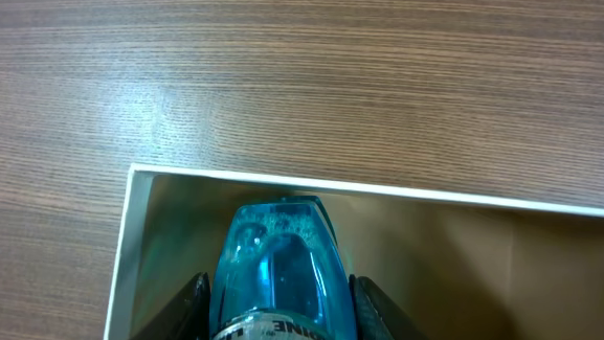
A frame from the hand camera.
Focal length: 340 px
So how far away from us is the spot at x=130, y=85 in this picture? Measure in centimetres. Reply in plain English.
=> The spot at x=130, y=85 has a depth from the camera of 23.7 cm.
So how far away from us is the spot at x=72, y=286 in this picture? Measure in centimetres. Reply in plain English.
=> The spot at x=72, y=286 has a depth from the camera of 22.8 cm.
So how far away from us is the spot at x=441, y=49 in this picture? Measure in centimetres. Reply in plain English.
=> The spot at x=441, y=49 has a depth from the camera of 21.8 cm.
